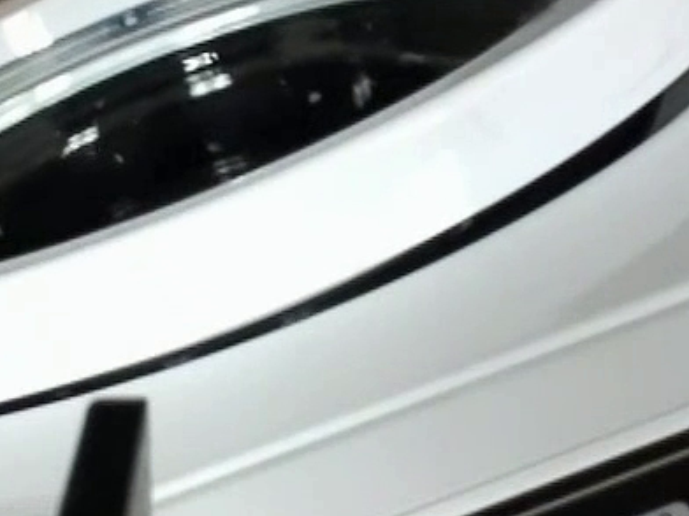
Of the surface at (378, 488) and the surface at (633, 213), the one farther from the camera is the surface at (633, 213).
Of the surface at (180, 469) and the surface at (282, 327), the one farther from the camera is the surface at (282, 327).
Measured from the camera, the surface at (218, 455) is 34.4 cm away.
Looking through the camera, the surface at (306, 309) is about 40.9 cm away.
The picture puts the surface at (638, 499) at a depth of 28.8 cm.
